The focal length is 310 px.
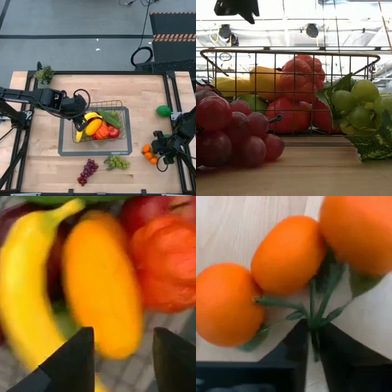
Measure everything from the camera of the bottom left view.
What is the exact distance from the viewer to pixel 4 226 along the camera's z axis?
0.26m

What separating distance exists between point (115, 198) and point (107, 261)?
0.07 meters

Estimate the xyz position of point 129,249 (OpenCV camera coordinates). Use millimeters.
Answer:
(26, -37, 261)

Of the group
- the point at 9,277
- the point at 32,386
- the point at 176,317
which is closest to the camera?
the point at 32,386

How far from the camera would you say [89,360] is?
82 millimetres

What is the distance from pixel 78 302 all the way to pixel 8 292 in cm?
5.0

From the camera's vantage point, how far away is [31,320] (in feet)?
0.71

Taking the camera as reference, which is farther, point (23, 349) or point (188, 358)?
point (23, 349)

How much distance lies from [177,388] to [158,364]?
0.02 metres

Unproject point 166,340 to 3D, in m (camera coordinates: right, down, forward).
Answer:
(0.020, 0.013, 0.091)

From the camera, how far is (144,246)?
24.0 cm

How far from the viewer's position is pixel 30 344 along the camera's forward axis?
0.22 m

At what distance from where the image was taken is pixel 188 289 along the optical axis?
0.760ft

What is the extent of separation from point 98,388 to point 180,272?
10.6cm

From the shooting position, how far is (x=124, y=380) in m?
0.34

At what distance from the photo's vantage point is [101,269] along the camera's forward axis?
0.745 feet

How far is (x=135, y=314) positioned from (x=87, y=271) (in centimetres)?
4.8

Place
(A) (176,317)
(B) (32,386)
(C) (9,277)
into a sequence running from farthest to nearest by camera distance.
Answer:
(A) (176,317) > (C) (9,277) > (B) (32,386)

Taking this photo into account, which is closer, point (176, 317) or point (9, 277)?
point (9, 277)

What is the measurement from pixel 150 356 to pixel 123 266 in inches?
6.00

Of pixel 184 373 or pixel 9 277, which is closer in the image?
pixel 184 373

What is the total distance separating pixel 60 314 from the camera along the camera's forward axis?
260mm

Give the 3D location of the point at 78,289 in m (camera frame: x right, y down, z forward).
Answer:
(-0.014, -0.004, 0.227)
